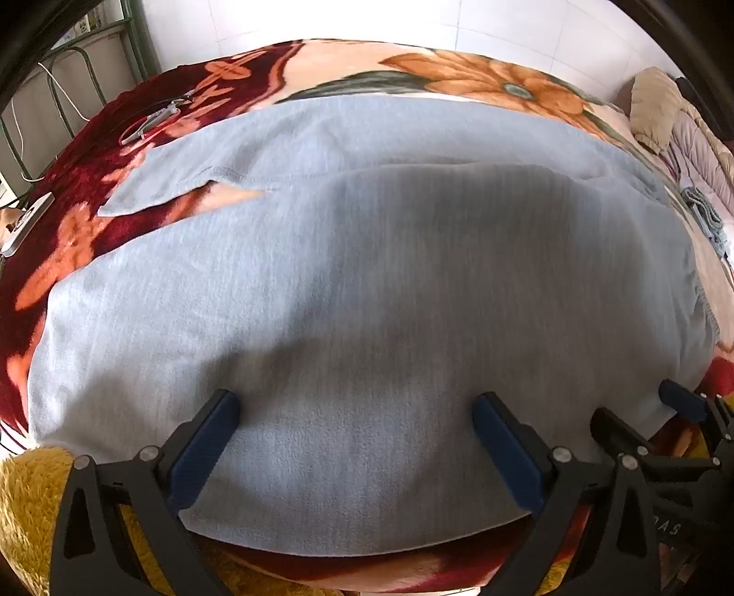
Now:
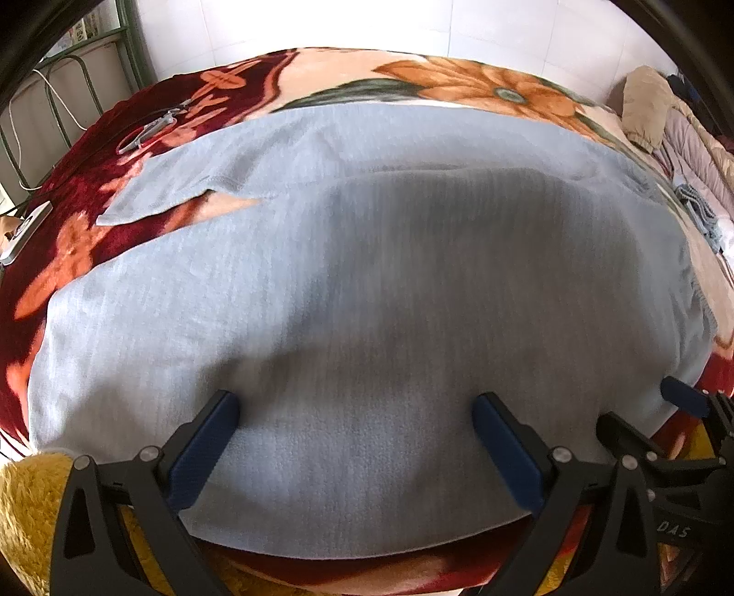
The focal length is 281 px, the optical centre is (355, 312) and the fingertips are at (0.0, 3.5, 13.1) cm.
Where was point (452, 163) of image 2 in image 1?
[459, 158]
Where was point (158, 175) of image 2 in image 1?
[161, 166]
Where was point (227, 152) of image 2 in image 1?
[231, 143]
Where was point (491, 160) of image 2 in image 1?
[499, 156]
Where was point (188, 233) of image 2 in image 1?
[190, 225]
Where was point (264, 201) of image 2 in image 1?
[267, 192]
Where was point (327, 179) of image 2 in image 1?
[331, 171]
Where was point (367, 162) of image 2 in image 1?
[372, 155]
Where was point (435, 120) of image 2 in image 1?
[442, 114]
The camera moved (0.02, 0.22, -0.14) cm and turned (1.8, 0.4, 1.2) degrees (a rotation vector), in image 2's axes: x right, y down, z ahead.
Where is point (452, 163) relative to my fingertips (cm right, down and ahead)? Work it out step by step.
Match in image 1: (459, 158)
Lens distortion: too large to triangulate
Depth by eye ≈ 17.4 cm
Right of the camera ≈ 7.0 cm
Down from the camera ≈ -10.8 cm
Offset = (right, down, depth) − fingertips = (7.0, -10.8, 17.4) − (0.0, 3.5, 13.1) = (7.0, -14.3, 4.3) cm
Between the fingers? no
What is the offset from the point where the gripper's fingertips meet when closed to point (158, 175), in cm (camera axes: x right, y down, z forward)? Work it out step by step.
Match in image 1: (161, 166)
Lens distortion: too large to triangulate
Depth by eye ≈ 19.7 cm
Right of the camera ≈ -18.9 cm
Down from the camera ≈ -13.2 cm
Offset = (right, down, depth) − fingertips = (-18.9, -13.2, 19.7) − (0.0, 3.5, 13.1) = (-18.9, -16.7, 6.6) cm
Between the fingers? no
